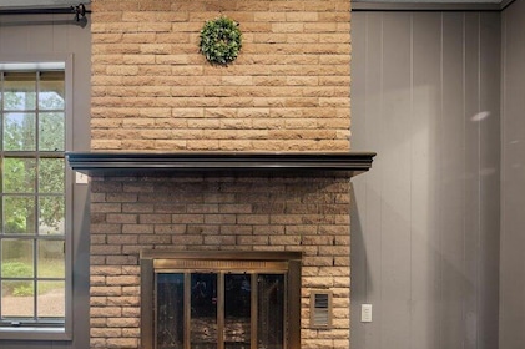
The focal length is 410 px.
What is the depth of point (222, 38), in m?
2.682
